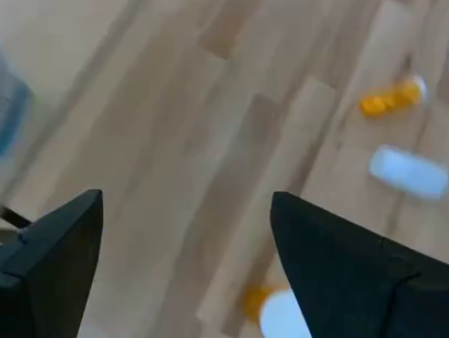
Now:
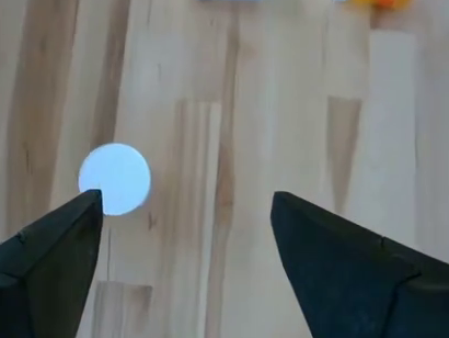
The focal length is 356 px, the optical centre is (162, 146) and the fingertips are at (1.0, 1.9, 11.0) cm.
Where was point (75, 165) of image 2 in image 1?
[232, 277]
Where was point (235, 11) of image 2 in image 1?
[400, 199]
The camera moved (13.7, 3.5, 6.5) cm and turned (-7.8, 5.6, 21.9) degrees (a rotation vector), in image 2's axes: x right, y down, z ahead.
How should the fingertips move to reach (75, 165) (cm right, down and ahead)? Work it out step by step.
In image 1: (232, 277)
Lens distortion: small
Without the rotation = (232, 277) rotated by (7.8, -5.6, -21.9) degrees = (228, 197)
Disparity in x = 228 - 75 = 153 px
Pixels from centre = 228 - 162 = 66 px
Depth = (focal length × move right - pixels from centre × move ahead) / disparity = (356 × 13.7 - 66 × 6.5) / 153 = (4877.2 - 429) / 153 = 4448.2 / 153 = 29.1 cm
Right of the camera = (x - centre x) × depth / focal length = (75 - 162) × 29.1 / 356 = -7.1 cm
Down from the camera = (y - centre y) × depth / focal length = (165 - 146) × 29.1 / 356 = 1.6 cm
Offset = (right, down, depth) - fingertips = (-7.1, 1.6, 29.1) - (1.0, 1.9, 11.0) = (-8.1, -0.3, 18.1) cm
Would closing now pinch that exact spot? no
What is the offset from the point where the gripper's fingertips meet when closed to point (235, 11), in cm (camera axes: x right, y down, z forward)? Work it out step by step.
In image 1: (400, 199)
Lens distortion: small
Without the rotation = (400, 199) rotated by (7.8, -5.6, -21.9) degrees = (348, 69)
Disparity in x = 348 - 235 = 113 px
Pixels from centre = 348 - 162 = 186 px
Depth = (focal length × move right - pixels from centre × move ahead) / disparity = (356 × 13.7 - 186 × 6.5) / 113 = (4877.2 - 1209) / 113 = 3668.2 / 113 = 32.5 cm
Right of the camera ≈ 6.8 cm
Down from the camera ≈ -12.4 cm
Offset = (right, down, depth) - fingertips = (6.8, -12.4, 32.5) - (1.0, 1.9, 11.0) = (5.8, -14.3, 21.5) cm
Would closing now pinch that exact spot? no
